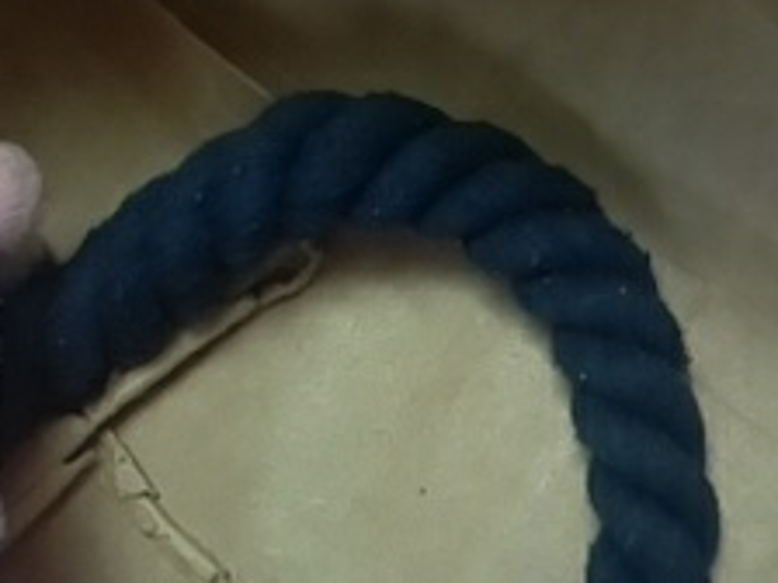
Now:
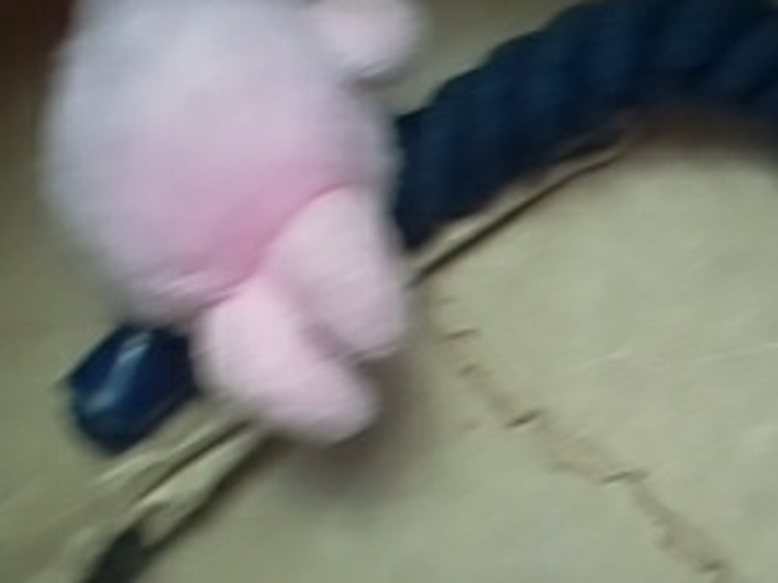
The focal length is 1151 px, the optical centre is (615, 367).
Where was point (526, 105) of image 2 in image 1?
[164, 254]
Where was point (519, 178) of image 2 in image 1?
[189, 322]
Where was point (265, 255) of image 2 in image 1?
out of view
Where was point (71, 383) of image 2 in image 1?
out of view
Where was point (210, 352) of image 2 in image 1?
out of view
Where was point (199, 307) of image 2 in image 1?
out of view
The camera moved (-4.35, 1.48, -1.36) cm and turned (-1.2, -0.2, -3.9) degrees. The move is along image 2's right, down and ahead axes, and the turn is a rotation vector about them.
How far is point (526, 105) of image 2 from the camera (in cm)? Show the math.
Match in image 1: (164, 254)
Lens distortion: small
With the camera's turn undone = (164, 254) rotated by (1.2, 0.2, 3.9) degrees = (177, 199)
Shift in x = 177 − 526 = -349 px
Pixels from centre = 177 − 615 = -438 px
Depth = (focal length × move right − pixels from centre × move ahead) ÷ shift = (1151 × (-4.35) − (-438) × (-1.36)) ÷ (-349) = (-5006.85 − 595.68) ÷ (-349) = -5602.53 ÷ (-349) = 16.1 cm
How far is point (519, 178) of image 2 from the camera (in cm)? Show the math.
Match in image 1: (189, 322)
Lens distortion: small
With the camera's turn undone = (189, 322) rotated by (1.2, 0.2, 3.9) degrees = (198, 269)
Shift in x = 198 − 519 = -321 px
Pixels from centre = 198 − 615 = -417 px
Depth = (focal length × move right − pixels from centre × move ahead) ÷ shift = (1151 × (-4.35) − (-417) × (-1.36)) ÷ (-321) = (-5006.85 − 567.12) ÷ (-321) = -5573.97 ÷ (-321) = 17.4 cm
